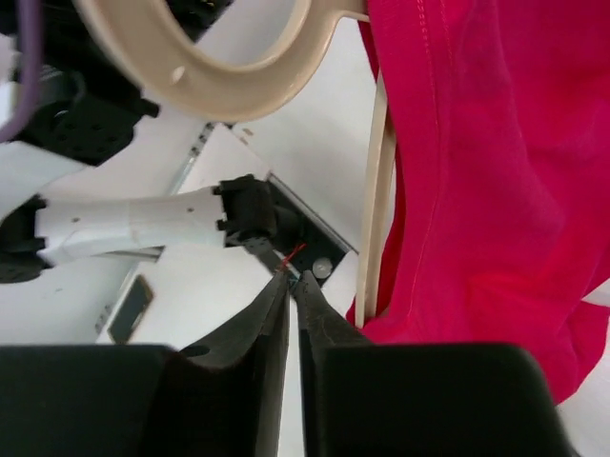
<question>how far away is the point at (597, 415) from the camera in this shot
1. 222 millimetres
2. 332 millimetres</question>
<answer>2.</answer>
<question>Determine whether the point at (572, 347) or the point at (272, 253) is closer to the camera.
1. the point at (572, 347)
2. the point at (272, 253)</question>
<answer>1.</answer>
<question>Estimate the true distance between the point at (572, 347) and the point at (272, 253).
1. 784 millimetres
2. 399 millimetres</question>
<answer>2.</answer>
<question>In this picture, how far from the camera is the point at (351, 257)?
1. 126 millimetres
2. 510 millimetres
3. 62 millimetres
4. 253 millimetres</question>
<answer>2.</answer>
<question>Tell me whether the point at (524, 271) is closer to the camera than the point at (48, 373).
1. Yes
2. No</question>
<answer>2.</answer>
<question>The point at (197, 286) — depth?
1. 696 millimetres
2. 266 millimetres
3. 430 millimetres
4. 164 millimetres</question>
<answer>1.</answer>
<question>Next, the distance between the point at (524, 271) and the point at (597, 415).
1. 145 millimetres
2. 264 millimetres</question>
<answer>1.</answer>
